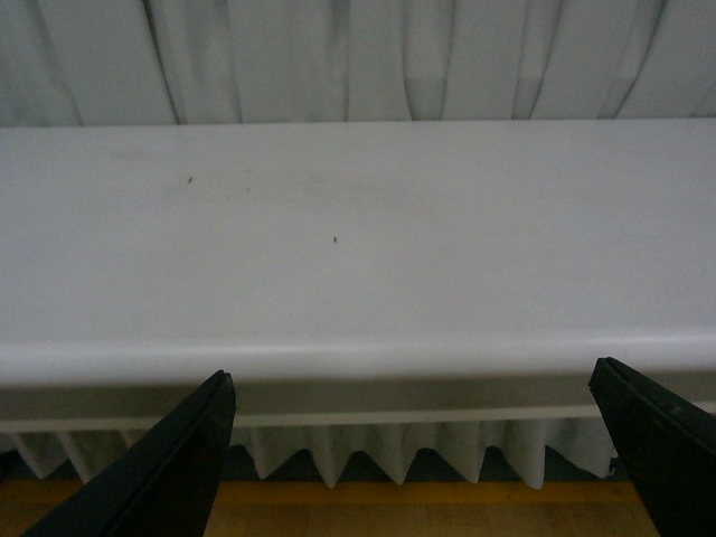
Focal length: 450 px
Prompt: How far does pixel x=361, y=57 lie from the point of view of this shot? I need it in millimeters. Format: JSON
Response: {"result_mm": 508}

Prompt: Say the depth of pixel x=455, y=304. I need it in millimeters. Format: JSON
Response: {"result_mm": 286}

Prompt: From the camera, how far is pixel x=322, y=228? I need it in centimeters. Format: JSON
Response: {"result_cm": 37.1}

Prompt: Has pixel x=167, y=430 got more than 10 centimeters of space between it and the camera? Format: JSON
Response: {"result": false}

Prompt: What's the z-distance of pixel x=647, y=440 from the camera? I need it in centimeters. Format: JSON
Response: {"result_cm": 8.3}

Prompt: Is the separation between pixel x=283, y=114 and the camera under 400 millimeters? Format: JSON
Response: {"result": false}

